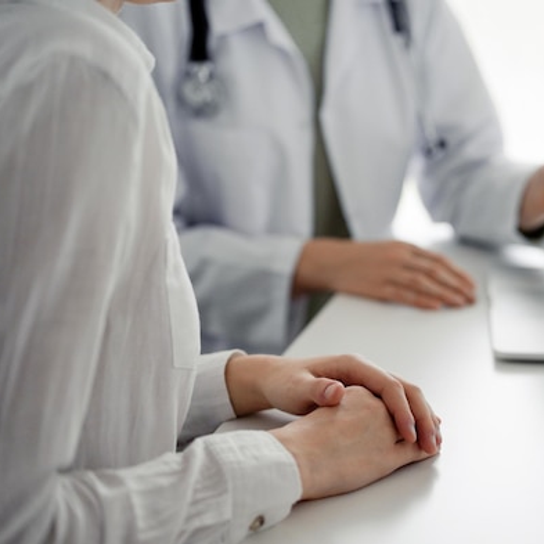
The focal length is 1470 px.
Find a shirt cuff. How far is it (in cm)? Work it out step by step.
Position in the image: (256, 479)
Opposite edges: (244, 431), (267, 528)
Size in pixels = √((267 - 244)² + (528 - 431)²) = 100 px
Real size ≈ 7.4 cm
Depth = focal length · real size / size in pixels = 1470 · 7.4 / 100 = 108.8 cm
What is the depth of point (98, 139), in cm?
100.3
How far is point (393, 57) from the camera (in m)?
1.82
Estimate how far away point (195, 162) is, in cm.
171.6
